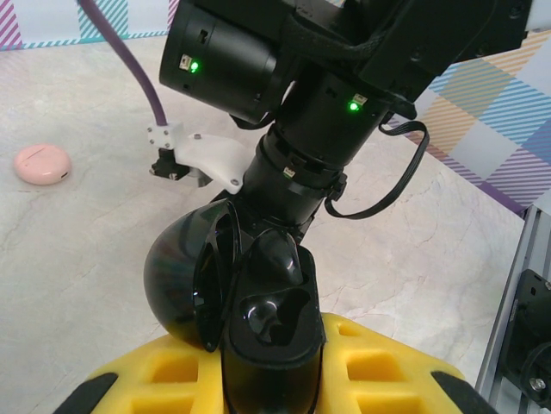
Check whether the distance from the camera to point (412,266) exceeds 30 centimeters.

yep

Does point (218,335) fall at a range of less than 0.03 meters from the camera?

nope

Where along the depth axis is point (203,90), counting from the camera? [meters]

Looks like 0.176 meters.

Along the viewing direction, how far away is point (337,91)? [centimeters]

That's 17.6 centimeters.

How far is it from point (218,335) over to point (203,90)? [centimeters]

roughly 14.0 centimeters

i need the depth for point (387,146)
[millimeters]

Its depth is about 618 millimeters.

